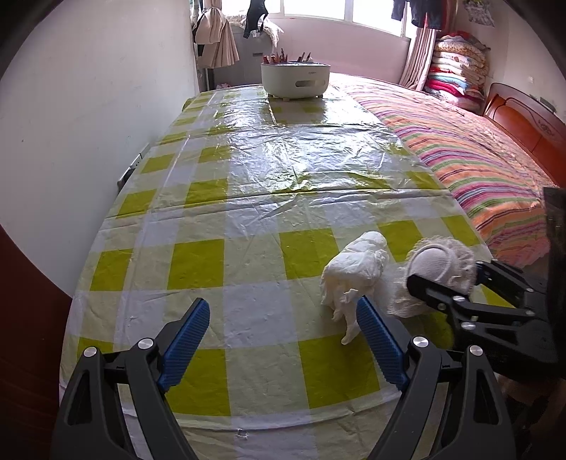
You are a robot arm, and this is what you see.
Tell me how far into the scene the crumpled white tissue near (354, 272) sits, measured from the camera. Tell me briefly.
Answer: About 15.2 centimetres from the camera.
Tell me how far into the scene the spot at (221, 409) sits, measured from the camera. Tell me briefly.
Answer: About 11.9 centimetres from the camera.
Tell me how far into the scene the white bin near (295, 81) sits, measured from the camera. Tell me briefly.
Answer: About 50.2 centimetres from the camera.
